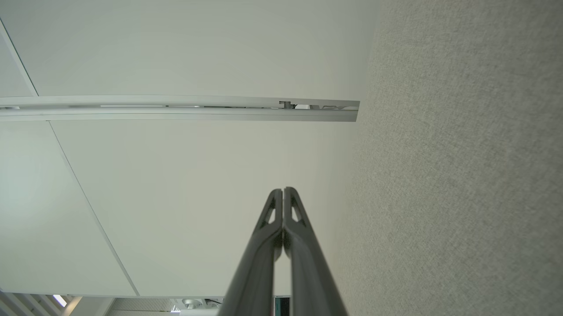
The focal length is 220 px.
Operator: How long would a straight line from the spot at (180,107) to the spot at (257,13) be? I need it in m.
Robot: 0.357 m
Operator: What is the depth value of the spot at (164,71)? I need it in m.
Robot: 0.634 m
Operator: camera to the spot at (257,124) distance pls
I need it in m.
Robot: 0.704 m
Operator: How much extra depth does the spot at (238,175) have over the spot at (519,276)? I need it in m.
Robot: 0.667 m
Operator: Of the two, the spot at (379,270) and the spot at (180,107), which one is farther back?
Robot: the spot at (180,107)
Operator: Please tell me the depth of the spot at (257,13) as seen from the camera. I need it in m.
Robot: 0.565 m
